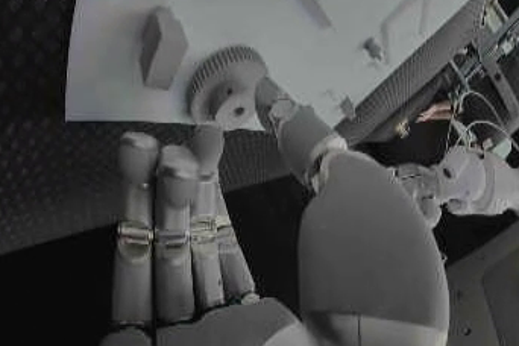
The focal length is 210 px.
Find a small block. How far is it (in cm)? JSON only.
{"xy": [161, 46], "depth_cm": 6.5}
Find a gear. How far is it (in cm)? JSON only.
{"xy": [225, 85], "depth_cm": 12.0}
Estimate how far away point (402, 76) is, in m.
0.356
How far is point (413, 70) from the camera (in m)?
0.362
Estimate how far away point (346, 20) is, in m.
0.141
